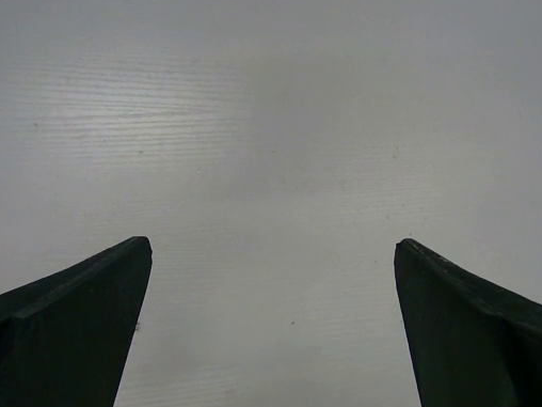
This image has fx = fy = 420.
depth of the spot at (348,390) - 0.331 meters
depth of the spot at (81,330) - 0.102 meters
depth of the spot at (527,123) - 0.382 meters
depth of the spot at (445,321) - 0.099 meters
depth of the spot at (43,177) - 0.304 meters
depth of the spot at (178,327) - 0.312 meters
